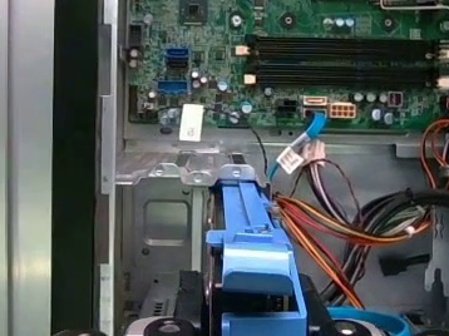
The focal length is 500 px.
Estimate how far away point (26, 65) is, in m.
0.39
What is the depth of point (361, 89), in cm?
36.9
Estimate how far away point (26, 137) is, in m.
0.39
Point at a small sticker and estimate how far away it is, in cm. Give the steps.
Location: (191, 129)
Opposite edges: (189, 140), (193, 104)
Apparent size = sqrt((193 - 189)**2 + (140 - 104)**2) = 36 px
Actual size ~ 2.3 cm
Depth = focal length * actual size / apparent size = 500 * 2.3 / 36 = 31.9 cm
